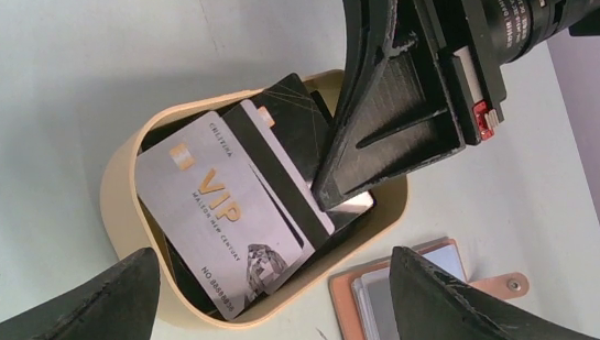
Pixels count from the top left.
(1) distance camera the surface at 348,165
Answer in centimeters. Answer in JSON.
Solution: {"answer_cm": 24.6}
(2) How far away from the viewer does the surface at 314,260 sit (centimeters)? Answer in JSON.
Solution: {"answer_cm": 26.4}
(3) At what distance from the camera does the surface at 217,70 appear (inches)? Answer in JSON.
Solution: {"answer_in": 11.2}
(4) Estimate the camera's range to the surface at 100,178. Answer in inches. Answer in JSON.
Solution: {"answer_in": 8.5}
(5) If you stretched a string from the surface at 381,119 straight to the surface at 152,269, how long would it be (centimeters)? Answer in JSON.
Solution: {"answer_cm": 14.8}
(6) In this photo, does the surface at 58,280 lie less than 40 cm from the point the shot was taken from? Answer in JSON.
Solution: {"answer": true}
